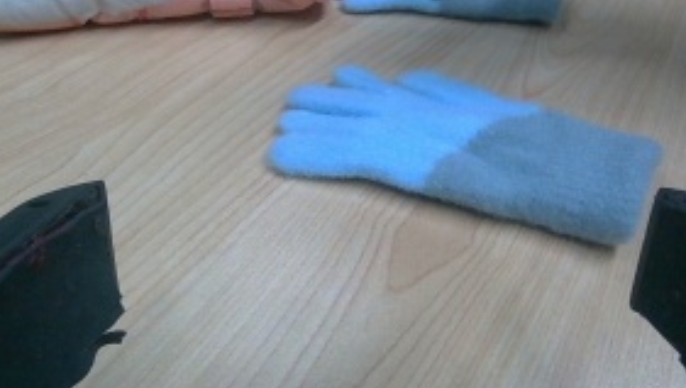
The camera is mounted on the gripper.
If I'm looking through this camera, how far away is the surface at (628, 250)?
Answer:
0.17 m
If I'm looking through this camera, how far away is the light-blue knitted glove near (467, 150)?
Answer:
0.19 m
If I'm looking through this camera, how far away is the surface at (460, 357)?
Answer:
0.14 m
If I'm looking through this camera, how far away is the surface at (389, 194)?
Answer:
0.19 m
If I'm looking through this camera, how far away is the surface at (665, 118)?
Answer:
0.23 m
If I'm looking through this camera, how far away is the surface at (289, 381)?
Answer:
0.13 m
